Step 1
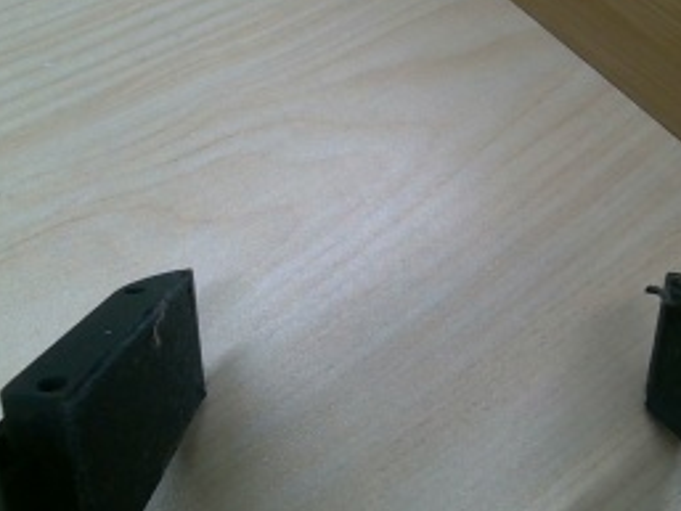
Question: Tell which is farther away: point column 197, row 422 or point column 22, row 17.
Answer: point column 22, row 17

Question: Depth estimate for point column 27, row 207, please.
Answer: 12.6 cm

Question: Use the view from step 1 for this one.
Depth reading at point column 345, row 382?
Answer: 10.2 cm

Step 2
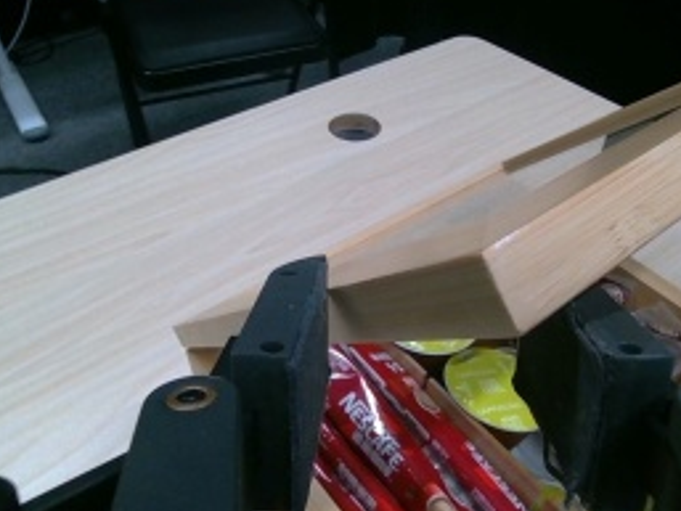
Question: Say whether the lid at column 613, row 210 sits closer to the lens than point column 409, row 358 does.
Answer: yes

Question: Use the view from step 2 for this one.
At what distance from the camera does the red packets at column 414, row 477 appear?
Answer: 22.0 cm

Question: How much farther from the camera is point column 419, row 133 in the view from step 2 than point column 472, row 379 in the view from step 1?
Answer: 44.3 cm

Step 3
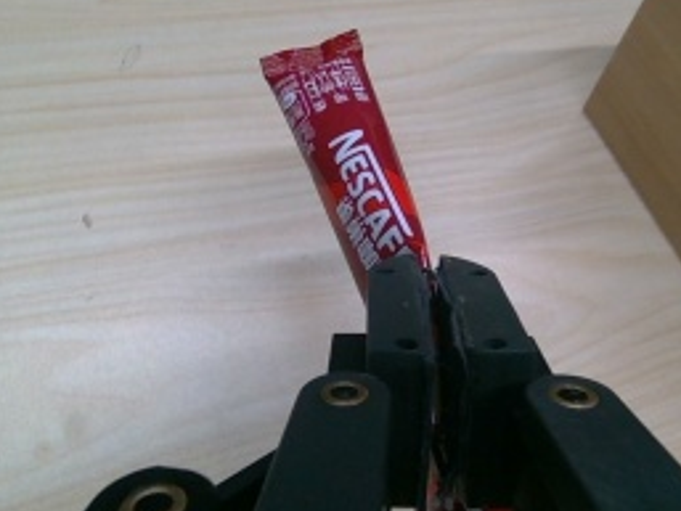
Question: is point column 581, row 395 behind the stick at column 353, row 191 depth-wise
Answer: no

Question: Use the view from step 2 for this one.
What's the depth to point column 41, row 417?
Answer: 32.9 cm

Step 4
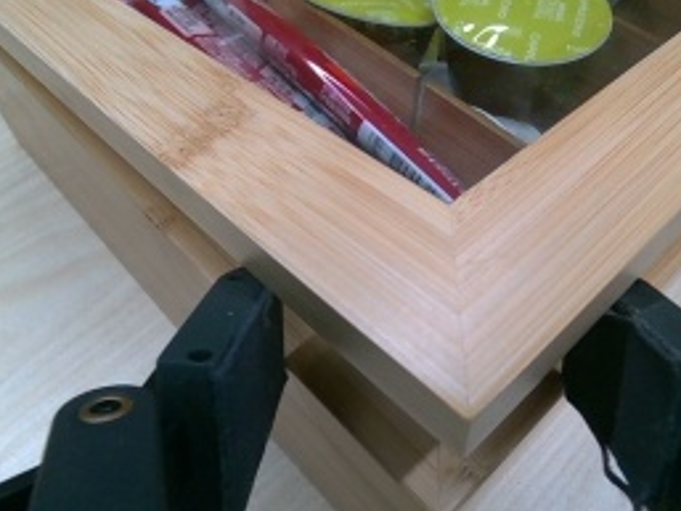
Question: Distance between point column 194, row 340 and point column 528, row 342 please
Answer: 4.4 cm

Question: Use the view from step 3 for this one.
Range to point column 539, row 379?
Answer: 7.3 cm

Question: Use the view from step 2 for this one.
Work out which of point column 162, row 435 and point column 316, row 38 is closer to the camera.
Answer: point column 162, row 435

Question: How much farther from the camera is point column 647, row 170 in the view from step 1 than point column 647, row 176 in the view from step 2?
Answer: 3.1 cm

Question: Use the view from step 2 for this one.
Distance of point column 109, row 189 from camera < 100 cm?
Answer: yes

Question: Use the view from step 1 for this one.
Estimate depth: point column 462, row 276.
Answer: 11.1 cm

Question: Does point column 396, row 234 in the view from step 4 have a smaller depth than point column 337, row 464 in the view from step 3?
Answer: no

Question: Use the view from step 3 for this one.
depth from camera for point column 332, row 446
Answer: 6.2 cm

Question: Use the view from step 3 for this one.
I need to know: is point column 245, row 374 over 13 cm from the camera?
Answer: yes

